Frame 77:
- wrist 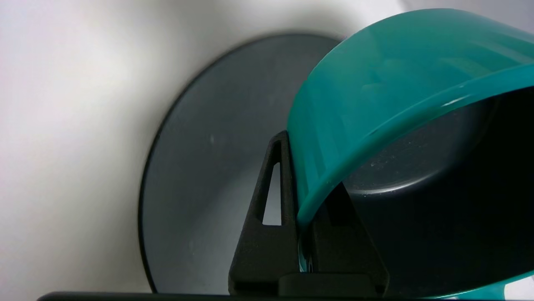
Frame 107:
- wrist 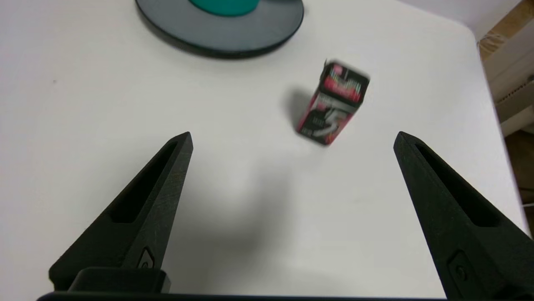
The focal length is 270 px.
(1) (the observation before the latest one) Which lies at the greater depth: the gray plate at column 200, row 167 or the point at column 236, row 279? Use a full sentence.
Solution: Of the gray plate at column 200, row 167 and the point at column 236, row 279, the one sitting further away is the gray plate at column 200, row 167.
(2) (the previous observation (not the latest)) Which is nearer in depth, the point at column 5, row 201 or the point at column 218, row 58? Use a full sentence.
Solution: Between the point at column 5, row 201 and the point at column 218, row 58, the lens is nearest to the point at column 5, row 201.
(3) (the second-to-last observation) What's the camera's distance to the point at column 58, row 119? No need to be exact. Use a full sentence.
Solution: The point at column 58, row 119 lies at roughly 14 cm from the camera.
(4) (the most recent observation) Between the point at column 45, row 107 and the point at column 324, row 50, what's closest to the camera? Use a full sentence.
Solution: Between the point at column 45, row 107 and the point at column 324, row 50, the lens is nearest to the point at column 45, row 107.
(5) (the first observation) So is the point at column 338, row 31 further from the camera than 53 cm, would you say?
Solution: no
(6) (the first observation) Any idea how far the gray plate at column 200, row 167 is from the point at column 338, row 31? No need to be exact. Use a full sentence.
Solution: distance from the gray plate at column 200, row 167 to the point at column 338, row 31 is roughly 16 cm
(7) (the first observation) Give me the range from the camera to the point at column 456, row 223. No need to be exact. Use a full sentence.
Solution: The distance from the camera to the point at column 456, row 223 is 12 cm.
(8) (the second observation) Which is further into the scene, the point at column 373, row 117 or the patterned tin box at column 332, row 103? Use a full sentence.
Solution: Between the point at column 373, row 117 and the patterned tin box at column 332, row 103, the one lying at greater depth is the point at column 373, row 117.
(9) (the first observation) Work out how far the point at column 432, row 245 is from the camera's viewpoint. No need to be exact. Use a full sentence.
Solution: Measured from the camera, the point at column 432, row 245 is 12 cm away.
